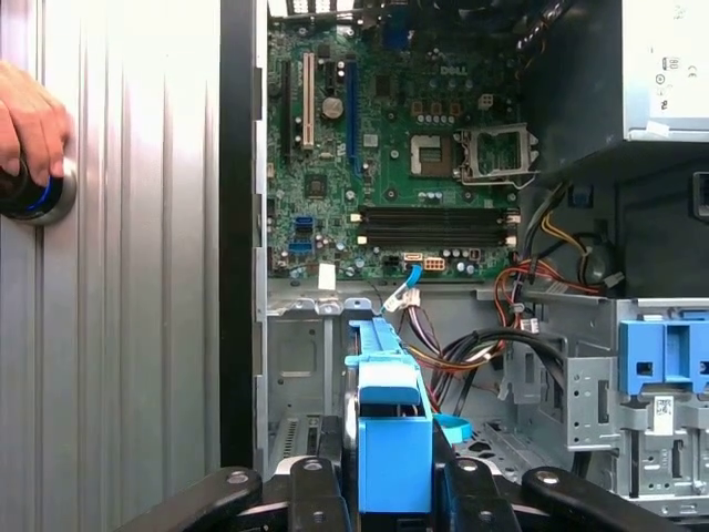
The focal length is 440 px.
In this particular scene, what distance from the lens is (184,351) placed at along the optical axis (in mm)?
428

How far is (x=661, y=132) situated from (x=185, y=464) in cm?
48.8

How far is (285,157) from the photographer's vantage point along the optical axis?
41.6 centimetres

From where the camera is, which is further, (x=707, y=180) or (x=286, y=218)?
(x=286, y=218)

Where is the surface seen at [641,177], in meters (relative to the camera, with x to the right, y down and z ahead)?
(0.267, -0.087, 0.402)

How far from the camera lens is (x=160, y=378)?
0.427 meters

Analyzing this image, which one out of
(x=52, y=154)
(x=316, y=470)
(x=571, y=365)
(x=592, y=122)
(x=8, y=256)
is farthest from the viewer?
(x=8, y=256)

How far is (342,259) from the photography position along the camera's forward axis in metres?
0.419

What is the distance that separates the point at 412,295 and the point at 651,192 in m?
0.239

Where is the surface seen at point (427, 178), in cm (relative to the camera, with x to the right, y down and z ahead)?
(7.1, -9.0, 42.6)

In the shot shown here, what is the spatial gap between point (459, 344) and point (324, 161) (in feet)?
0.694

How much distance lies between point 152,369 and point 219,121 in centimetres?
27.8

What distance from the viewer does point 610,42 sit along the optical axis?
0.301 meters

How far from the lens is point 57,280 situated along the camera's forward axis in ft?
1.372

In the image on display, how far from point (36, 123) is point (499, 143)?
41.9 centimetres

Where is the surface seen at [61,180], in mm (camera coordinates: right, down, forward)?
(-269, -84, 398)

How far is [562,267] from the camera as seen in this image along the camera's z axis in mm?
444

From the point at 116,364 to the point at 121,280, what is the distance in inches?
3.19

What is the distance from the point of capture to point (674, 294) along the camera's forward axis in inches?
14.80

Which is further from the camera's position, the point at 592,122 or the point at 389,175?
the point at 389,175

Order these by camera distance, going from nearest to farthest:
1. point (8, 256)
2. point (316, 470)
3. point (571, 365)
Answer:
point (316, 470), point (571, 365), point (8, 256)

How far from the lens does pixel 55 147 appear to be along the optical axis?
0.390m
